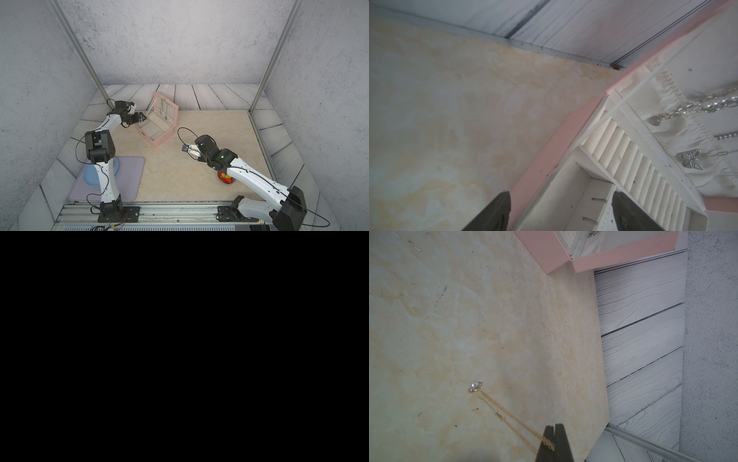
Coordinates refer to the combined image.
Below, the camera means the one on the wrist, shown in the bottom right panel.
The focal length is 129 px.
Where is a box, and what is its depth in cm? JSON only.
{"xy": [542, 249], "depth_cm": 26.7}
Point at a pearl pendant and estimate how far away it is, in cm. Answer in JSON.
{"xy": [474, 385], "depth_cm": 22.6}
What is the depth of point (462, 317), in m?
0.21
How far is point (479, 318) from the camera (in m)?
0.23
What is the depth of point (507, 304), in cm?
26.0
